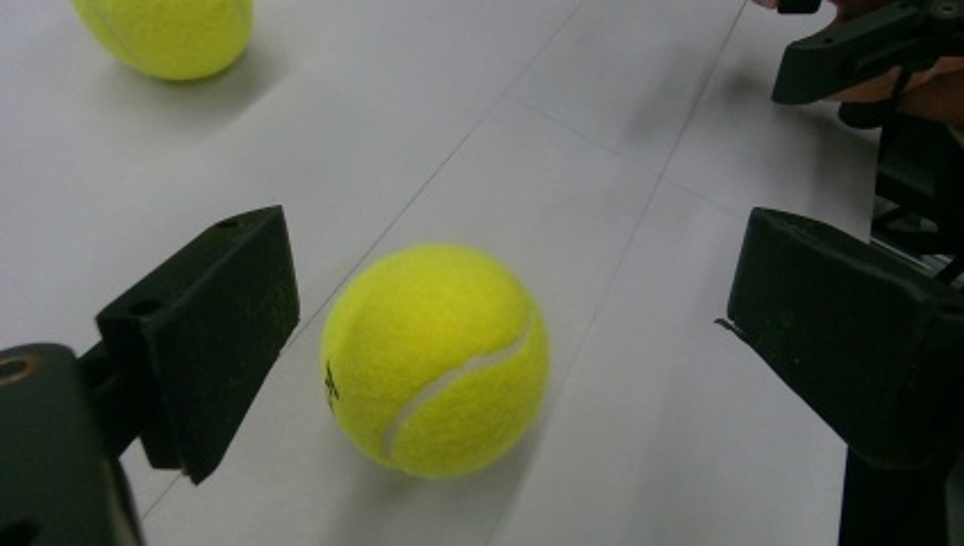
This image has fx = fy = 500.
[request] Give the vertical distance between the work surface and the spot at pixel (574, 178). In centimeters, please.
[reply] Measured up from the work surface, the spot at pixel (574, 178) is at 0.0cm.
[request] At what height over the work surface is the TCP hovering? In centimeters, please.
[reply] To bring its tips level with the work surface, the hand must descend 8.6cm.
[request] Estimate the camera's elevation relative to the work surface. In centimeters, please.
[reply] The camera is 17.4cm above the work surface.
